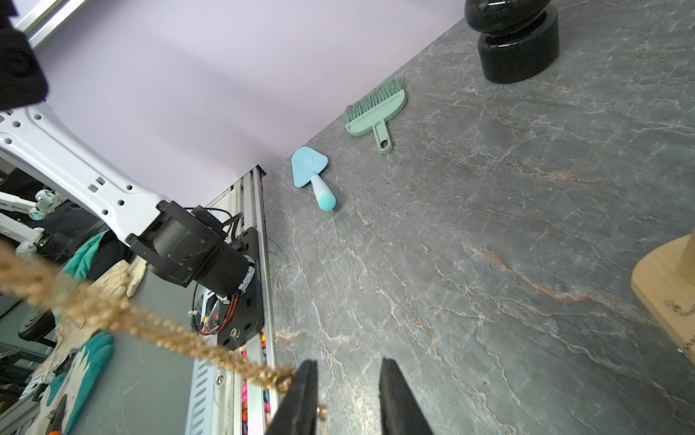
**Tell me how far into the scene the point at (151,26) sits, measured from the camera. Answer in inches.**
About 18.7 inches.

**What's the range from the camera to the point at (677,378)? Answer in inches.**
About 6.6 inches.

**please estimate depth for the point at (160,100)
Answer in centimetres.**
About 53.6 centimetres.

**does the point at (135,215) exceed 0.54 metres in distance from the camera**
Nope.

